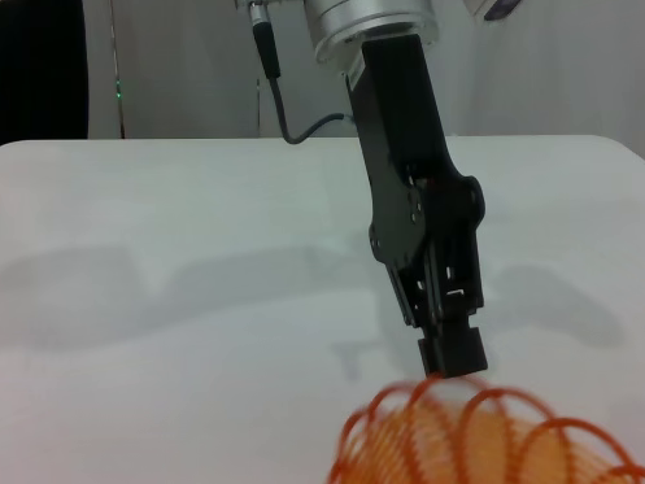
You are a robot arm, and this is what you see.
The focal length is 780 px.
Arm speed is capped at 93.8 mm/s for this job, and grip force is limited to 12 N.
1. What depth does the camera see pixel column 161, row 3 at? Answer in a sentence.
The depth of pixel column 161, row 3 is 132.0 centimetres.
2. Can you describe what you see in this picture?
A black gripper on a silver robot arm hangs over a white table, just behind an orange basket with a looped rim, with a grey wall in the background.
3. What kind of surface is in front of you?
It is a smooth white tabletop.
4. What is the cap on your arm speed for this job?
My arm speed is capped at 93.8 mm/s.
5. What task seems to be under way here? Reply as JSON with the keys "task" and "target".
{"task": "moving a gripper at or near a basket", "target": "orange basket"}
